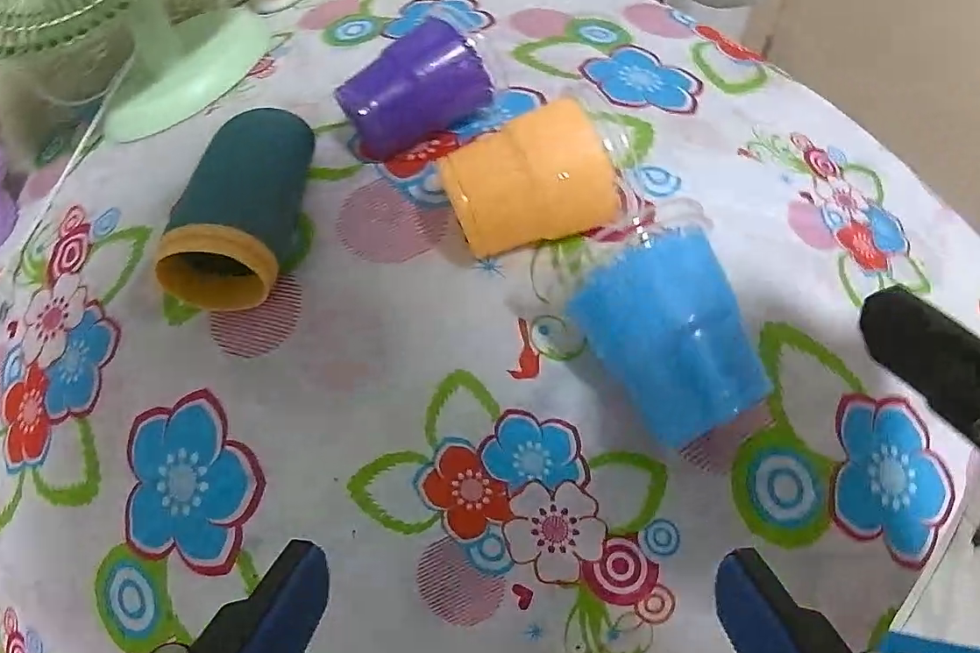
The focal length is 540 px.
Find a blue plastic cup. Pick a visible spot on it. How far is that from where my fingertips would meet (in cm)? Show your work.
Where the fingertips would meet: at (516, 538), depth: about 13.1 cm
Blue plastic cup: at (656, 312), depth: about 18.8 cm
Forward = object depth - fingertip depth = 18.8 - 13.1 = 5.7 cm
Right of the fingertips: about 5.0 cm
Down from the fingertips: about -6.6 cm
Straight-line distance = sqrt(forward^2 + right^2 + down^2) = sqrt(5.7^2 + 5.0^2 + (-6.6)^2) = 10.1 cm
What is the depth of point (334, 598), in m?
0.207
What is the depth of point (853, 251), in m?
0.271
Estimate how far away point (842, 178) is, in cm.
29.2
